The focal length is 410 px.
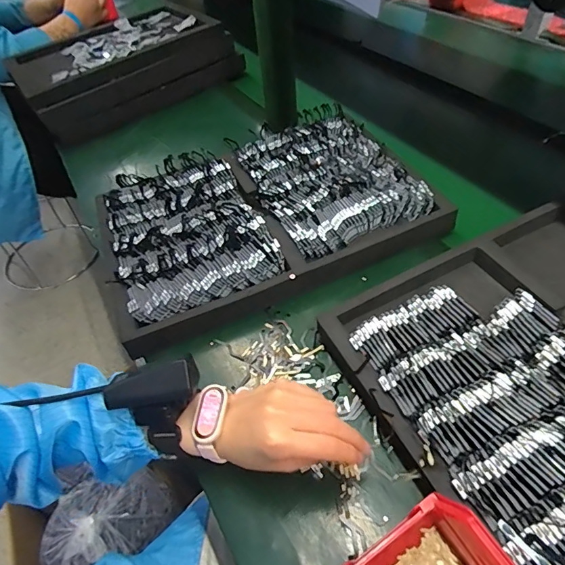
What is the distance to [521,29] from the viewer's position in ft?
3.205

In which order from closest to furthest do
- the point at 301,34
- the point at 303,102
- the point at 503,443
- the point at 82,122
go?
the point at 503,443 < the point at 303,102 < the point at 82,122 < the point at 301,34

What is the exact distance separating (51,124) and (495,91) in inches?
41.35

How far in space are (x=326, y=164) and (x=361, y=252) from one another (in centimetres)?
16.7

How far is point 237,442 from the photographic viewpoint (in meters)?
0.315

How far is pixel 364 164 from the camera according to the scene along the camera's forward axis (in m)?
0.592

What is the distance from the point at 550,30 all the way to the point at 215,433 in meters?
1.151

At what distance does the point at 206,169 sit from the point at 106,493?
725 millimetres

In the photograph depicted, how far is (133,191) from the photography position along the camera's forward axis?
61.5cm

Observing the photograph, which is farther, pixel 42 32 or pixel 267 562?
pixel 42 32

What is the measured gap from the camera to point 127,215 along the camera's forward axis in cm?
58.1

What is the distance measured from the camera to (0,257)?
5.376 ft

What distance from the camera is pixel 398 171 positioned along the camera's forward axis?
574mm

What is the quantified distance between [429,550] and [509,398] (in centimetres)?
13.7

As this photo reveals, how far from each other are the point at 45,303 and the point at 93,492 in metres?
0.845

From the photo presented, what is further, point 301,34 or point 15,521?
point 301,34

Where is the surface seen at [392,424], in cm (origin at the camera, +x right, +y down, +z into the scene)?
(9.2, 11.8, 34.3)

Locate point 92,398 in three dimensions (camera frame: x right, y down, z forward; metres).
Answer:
(-0.154, 0.094, 0.335)

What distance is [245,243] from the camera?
0.523m

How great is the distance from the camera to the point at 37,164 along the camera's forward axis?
116.4 cm

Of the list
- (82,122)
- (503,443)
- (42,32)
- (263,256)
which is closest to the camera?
(503,443)

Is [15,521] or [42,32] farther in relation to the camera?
[42,32]

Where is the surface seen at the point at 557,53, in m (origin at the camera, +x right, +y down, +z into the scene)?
(0.614, -0.512, 0.920)
